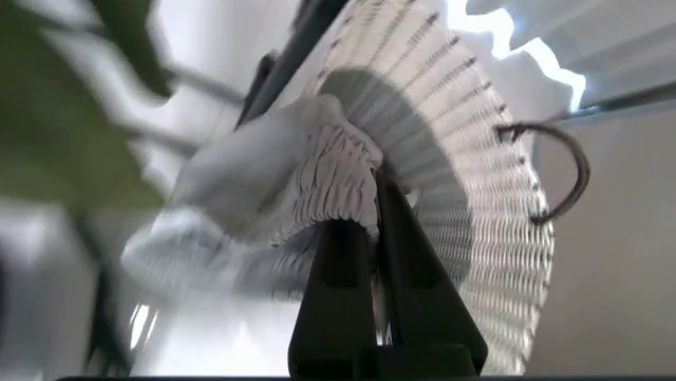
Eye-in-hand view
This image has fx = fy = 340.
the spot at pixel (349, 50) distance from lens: 487 mm.
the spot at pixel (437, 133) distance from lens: 564 mm.
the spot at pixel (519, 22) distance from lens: 1091 mm.
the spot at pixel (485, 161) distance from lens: 515 mm.
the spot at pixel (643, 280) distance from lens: 784 mm.
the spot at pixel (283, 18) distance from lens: 829 mm.
